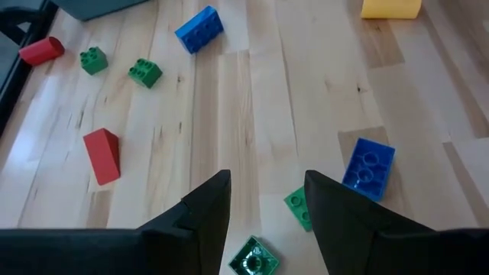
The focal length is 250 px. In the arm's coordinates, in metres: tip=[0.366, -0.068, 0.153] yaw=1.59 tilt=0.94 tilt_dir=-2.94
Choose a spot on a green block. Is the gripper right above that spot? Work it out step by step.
Green block: at (252, 260)
Going straight down, the gripper lands at: (297, 242)
Error right in the image ≈ -0.037 m
Error up in the image ≈ -0.016 m
Image right, in the arm's axes = (cos(yaw), sin(yaw)) = (cos(1.59), sin(1.59)) = (-0.019, 1.000)
Image up, in the arm's axes = (-sin(yaw), cos(yaw)) = (-1.000, -0.019)
Move = error right × image right + error up × image up = -0.037 × (-0.019, 1.000) + (-0.016) × (-1.000, -0.019) = (0.017, -0.037) m
New position = tip + move = (0.366, -0.068) + (0.017, -0.037) = (0.383, -0.105) m
Length of the move = √(0.017² + (-0.037)²) = 0.041 m
Lined up (within 0.02 m)? 0.041 ≥ 0.02, so no
